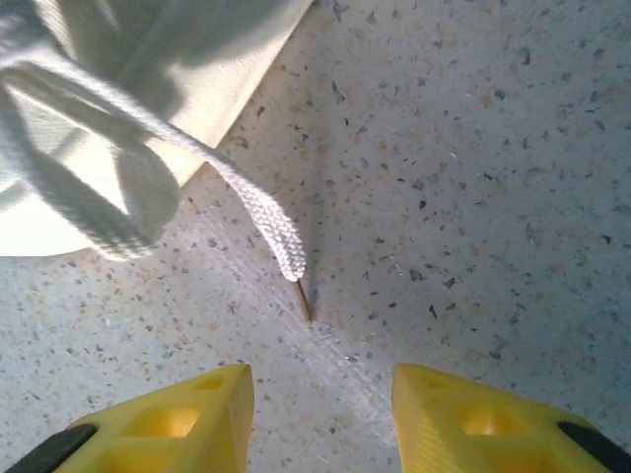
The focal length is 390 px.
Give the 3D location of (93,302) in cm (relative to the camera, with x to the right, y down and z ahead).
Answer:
(-9.3, 2.6, 16.0)

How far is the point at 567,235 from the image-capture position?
10.1cm

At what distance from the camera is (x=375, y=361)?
123 millimetres

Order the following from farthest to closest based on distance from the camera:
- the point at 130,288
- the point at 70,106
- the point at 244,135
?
1. the point at 130,288
2. the point at 244,135
3. the point at 70,106

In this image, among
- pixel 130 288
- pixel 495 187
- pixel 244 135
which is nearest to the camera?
pixel 495 187

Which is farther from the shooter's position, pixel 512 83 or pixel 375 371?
pixel 375 371

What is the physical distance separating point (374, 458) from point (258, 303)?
64 millimetres

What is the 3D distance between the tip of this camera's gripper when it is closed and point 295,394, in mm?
46

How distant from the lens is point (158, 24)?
8.8 centimetres

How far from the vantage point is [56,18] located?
81 mm

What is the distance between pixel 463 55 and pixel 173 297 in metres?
0.126

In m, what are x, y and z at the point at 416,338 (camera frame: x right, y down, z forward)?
(0.030, 0.030, 0.118)

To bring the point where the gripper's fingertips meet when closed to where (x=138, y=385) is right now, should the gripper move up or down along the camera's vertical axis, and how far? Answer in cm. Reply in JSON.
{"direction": "down", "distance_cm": 2.5}

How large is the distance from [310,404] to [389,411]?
27 mm

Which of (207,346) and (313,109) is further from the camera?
(207,346)

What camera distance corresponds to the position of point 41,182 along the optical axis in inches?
3.08

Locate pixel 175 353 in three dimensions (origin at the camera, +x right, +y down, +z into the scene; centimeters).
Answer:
(-5.5, 4.4, 14.9)

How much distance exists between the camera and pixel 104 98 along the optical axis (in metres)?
0.081

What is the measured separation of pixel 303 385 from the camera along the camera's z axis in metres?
0.132

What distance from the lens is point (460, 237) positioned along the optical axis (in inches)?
4.33

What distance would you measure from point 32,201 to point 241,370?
8.2 cm

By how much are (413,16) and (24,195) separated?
0.122 m

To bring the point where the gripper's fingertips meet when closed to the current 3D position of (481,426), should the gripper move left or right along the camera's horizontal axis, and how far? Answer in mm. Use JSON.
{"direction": "right", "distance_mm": 30}

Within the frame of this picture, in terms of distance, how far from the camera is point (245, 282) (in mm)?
135

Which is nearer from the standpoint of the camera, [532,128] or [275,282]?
[532,128]

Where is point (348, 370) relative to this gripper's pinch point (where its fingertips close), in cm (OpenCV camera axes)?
(0.9, 0.8, 3.3)

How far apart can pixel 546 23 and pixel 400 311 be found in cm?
8.7
